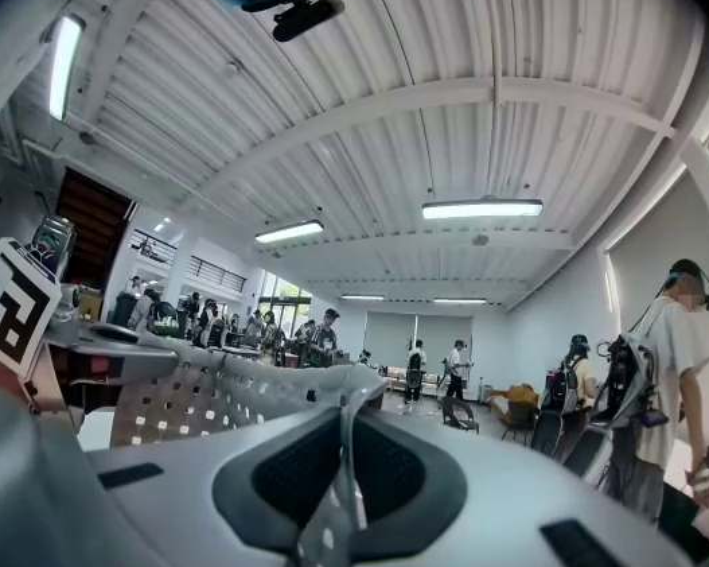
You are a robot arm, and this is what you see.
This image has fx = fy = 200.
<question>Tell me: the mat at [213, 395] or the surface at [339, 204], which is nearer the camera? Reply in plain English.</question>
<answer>Of the mat at [213, 395] and the surface at [339, 204], nearest the camera position is the mat at [213, 395].</answer>
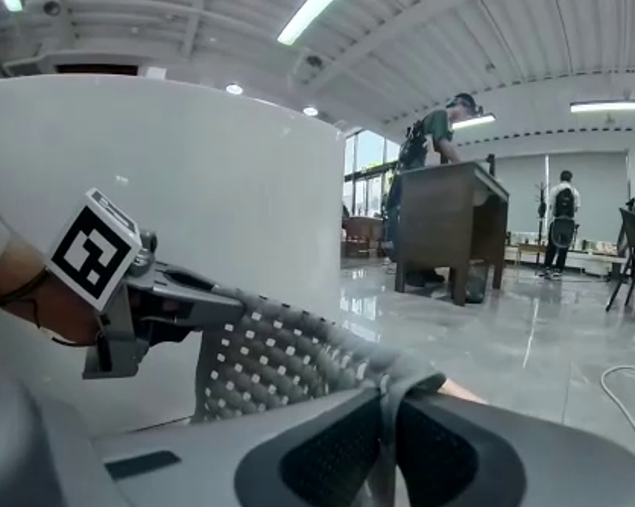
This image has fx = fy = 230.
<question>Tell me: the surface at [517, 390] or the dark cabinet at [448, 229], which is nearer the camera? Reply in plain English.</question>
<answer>Of the surface at [517, 390] and the dark cabinet at [448, 229], nearest the camera position is the surface at [517, 390].</answer>
